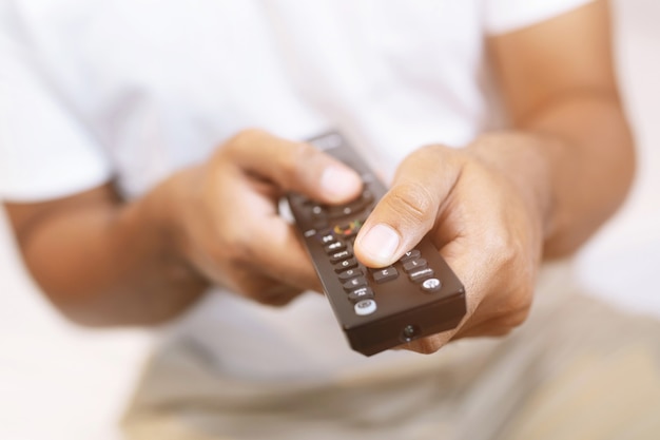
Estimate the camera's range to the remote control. 54.3 centimeters.
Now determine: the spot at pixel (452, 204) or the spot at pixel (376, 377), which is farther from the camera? The spot at pixel (376, 377).
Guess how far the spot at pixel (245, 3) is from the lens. 76.8 centimeters.
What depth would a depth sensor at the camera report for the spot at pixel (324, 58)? 77.3 centimeters.
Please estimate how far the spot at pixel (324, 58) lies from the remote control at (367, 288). 26.3 centimeters.
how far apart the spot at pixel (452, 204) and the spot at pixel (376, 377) 22.6 centimeters.
